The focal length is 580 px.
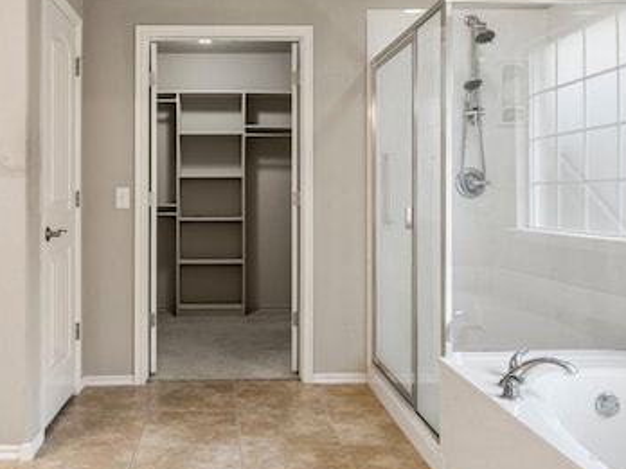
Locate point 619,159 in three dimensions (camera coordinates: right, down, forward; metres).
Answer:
(1.27, -0.33, 2.58)

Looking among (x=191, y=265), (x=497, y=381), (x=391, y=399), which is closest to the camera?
(x=497, y=381)

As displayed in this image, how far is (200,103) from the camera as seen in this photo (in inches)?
206

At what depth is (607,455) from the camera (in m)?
2.11

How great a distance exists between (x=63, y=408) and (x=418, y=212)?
2.03 m

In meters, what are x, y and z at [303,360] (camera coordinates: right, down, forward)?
(-0.07, 0.73, 3.47)

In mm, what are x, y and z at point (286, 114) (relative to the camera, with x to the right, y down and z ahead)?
(-256, -1142, 5371)

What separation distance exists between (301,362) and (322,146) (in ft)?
4.22

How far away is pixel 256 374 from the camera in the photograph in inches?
142

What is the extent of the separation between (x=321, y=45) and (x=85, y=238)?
1772mm

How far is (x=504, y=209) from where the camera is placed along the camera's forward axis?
250 centimetres

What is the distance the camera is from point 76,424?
2.72 meters

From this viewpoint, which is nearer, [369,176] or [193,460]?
[193,460]

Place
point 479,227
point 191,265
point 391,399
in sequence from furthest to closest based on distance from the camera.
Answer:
point 191,265
point 391,399
point 479,227

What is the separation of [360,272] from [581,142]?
1384 millimetres

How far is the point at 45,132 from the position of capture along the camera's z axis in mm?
2521

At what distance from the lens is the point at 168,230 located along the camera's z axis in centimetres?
535

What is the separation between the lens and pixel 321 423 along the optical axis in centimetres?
288

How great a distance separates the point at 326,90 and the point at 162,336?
7.64 ft

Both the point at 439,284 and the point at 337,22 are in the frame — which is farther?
the point at 337,22

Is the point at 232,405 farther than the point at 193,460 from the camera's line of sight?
Yes

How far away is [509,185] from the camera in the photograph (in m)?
2.51

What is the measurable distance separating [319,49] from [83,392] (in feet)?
7.80
